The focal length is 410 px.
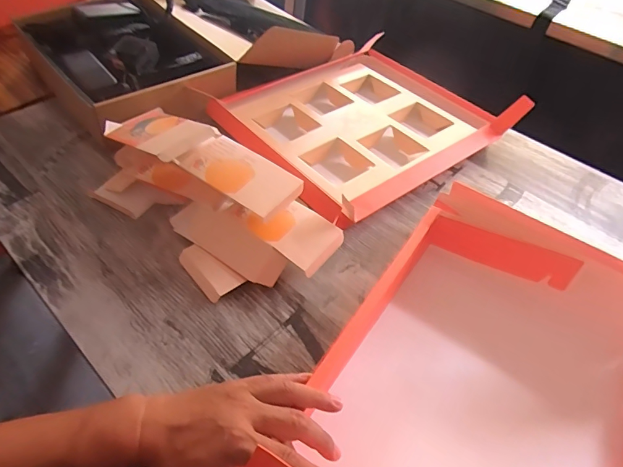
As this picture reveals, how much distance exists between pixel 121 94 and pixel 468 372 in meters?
0.61

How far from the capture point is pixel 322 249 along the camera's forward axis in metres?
0.52

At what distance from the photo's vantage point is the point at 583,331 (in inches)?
20.53

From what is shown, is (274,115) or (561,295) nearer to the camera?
(561,295)

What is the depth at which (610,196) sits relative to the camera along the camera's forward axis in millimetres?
722

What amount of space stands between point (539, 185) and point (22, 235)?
2.576 ft

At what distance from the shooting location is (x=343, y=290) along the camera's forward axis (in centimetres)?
52.7

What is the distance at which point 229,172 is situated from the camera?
502mm

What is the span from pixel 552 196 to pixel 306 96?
1.505 ft

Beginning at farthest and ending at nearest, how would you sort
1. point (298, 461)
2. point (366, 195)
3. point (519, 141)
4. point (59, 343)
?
point (59, 343) → point (519, 141) → point (366, 195) → point (298, 461)

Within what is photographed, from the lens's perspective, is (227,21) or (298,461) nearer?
(298,461)

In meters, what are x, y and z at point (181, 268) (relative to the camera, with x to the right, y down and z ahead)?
(-0.165, 0.044, 0.513)

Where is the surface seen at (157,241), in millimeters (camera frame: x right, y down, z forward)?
(-207, 11, 542)

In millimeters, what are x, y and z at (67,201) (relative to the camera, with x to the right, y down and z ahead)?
(-350, -46, 567)

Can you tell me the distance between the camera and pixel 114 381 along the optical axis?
418mm

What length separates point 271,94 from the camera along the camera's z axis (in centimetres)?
77.1

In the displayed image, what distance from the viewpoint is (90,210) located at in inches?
21.61

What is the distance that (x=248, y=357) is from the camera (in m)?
0.45

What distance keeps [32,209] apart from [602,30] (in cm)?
140.4

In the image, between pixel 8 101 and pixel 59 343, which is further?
pixel 59 343

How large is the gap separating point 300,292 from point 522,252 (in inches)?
11.29

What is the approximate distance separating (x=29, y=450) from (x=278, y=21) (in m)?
0.94

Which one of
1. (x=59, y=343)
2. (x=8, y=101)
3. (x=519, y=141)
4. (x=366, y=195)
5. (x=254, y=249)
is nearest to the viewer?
(x=254, y=249)
